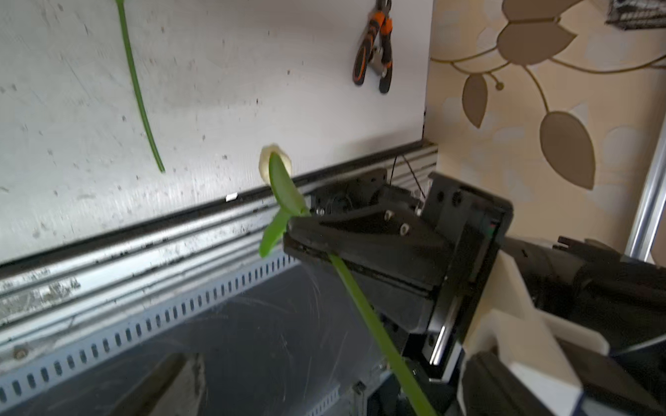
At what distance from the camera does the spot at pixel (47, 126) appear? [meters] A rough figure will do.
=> ~0.30 meters.
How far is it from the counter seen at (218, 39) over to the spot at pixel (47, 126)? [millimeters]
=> ~192 millimeters.
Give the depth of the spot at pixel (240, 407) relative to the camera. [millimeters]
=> ~575 millimeters.
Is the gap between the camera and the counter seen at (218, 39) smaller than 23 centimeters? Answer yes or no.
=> No.
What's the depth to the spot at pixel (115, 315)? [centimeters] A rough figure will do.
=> ~39 centimeters.
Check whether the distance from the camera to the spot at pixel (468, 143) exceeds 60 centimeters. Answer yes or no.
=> Yes.
